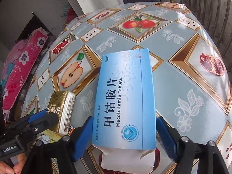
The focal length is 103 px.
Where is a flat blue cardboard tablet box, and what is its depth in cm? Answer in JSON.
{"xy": [125, 97], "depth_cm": 10.9}
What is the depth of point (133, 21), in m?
0.23
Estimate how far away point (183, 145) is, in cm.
6.4
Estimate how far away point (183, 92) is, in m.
0.13
